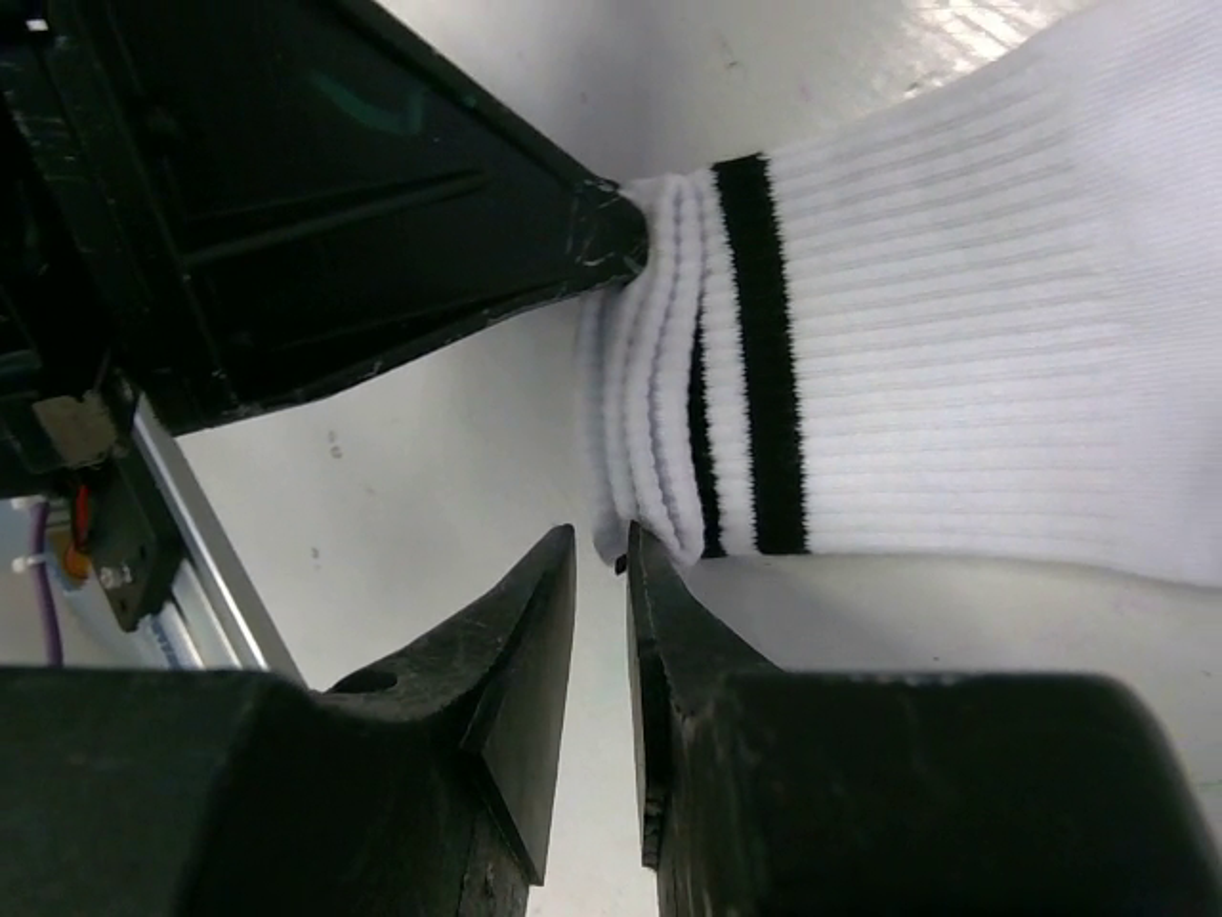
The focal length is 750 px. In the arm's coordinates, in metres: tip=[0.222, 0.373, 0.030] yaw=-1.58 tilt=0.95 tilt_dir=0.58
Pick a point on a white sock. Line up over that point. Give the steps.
White sock: at (927, 329)
Where the gripper would land: (651, 531)
Gap right in the picture ≈ 0.056 m
Gap up in the picture ≈ 0.042 m
Picture right, in the arm's axes = (cos(yaw), sin(yaw)) = (cos(-1.58), sin(-1.58)) = (-0.009, -1.000)
Picture up, in the arm's axes = (-sin(yaw), cos(yaw)) = (1.000, -0.009)
Move = gap right × picture right + gap up × picture up = 0.056 × (-0.009, -1.000) + 0.042 × (1.000, -0.009) = (0.041, -0.056) m
Goal = tip + move = (0.222, 0.373) + (0.041, -0.056) = (0.263, 0.317) m
Distance to move = √(0.041² + (-0.056)²) = 0.069 m
Lined up before the move (within 0.02 m)? 0.069 ≥ 0.02, so no
